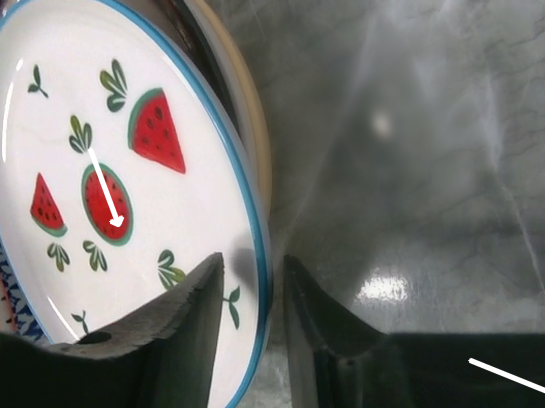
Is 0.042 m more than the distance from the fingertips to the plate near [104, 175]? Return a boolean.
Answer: False
